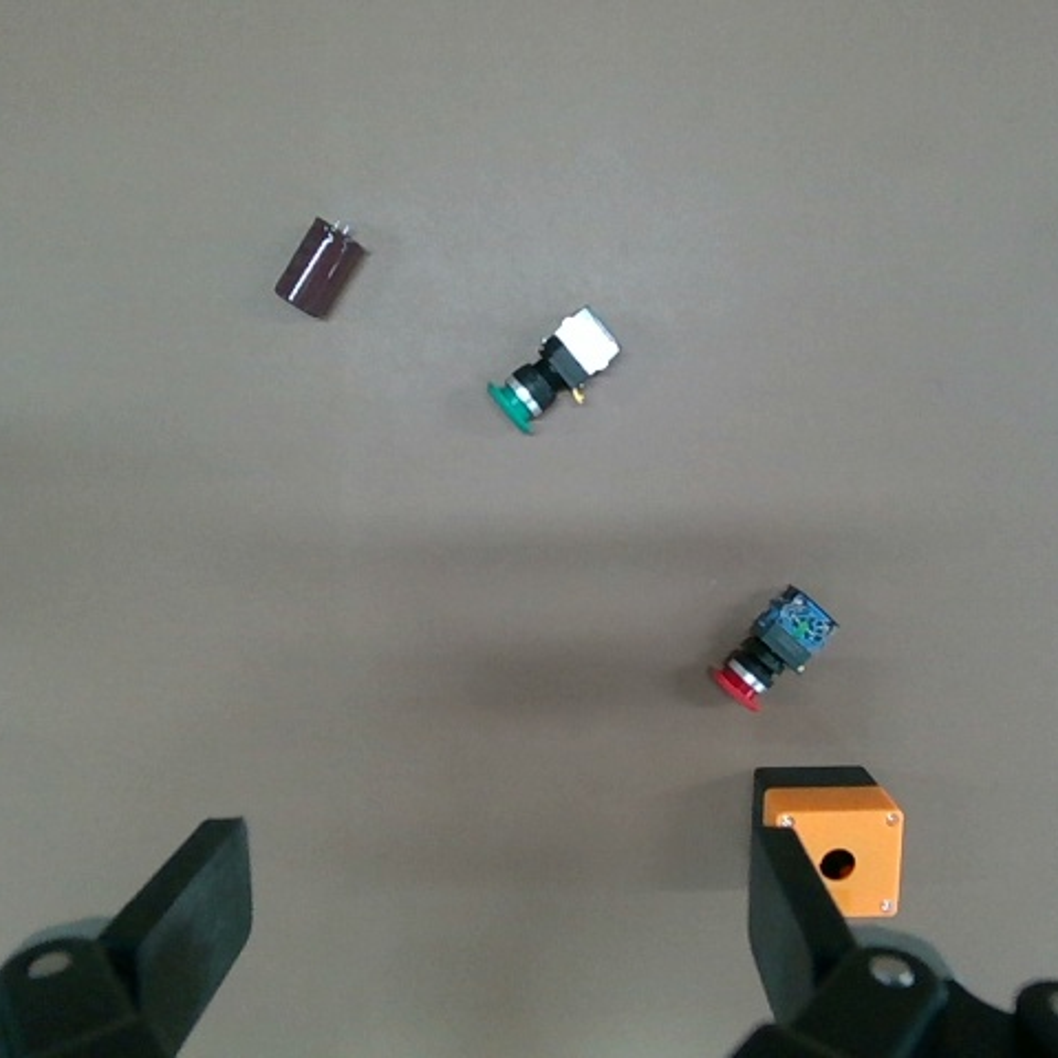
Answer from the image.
To find the green-capped button at pixel column 554, row 373 in the image after spotting the red-capped button at pixel column 768, row 651, should I look right or left? left
Suppose a robot drags the orange box at pixel column 834, row 834 a little to the right. Relative to the image, is that toward the centre or away from the centre? away from the centre
Should a person facing the camera turn right to look at the orange box at pixel column 834, row 834? no
Splitting the photo down the middle, which half would be safe to throw away if the dark cylinder at pixel column 320, row 265 is needed, left or right? right
